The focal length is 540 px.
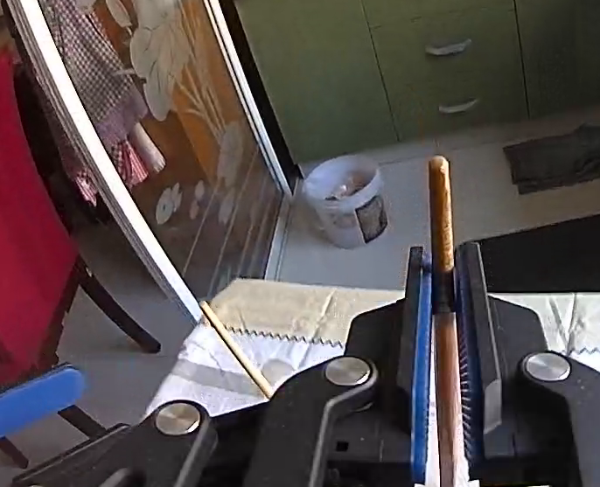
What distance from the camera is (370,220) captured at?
1.658m

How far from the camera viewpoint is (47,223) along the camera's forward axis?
127.5cm

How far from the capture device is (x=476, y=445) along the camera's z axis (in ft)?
0.231

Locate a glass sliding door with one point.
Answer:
(108, 49)

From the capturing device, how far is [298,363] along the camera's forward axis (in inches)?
20.84

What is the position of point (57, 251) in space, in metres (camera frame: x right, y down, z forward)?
(-0.638, 0.047, 1.314)

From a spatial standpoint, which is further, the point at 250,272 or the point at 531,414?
the point at 250,272

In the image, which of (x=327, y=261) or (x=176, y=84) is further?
(x=327, y=261)

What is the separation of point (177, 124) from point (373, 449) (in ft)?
4.199

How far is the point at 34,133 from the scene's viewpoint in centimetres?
147.1

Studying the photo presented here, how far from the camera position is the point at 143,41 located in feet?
3.750

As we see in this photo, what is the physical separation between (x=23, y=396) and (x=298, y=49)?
163.0 cm

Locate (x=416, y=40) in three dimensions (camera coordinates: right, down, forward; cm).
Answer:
(35.9, -64.0, 159.1)

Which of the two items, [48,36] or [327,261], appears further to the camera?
[327,261]

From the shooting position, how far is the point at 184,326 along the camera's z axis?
5.565 ft

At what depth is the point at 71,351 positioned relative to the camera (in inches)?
70.14

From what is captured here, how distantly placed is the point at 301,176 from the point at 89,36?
1.201 metres

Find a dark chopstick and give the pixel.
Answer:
(442,250)

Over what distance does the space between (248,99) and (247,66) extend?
4.90 inches
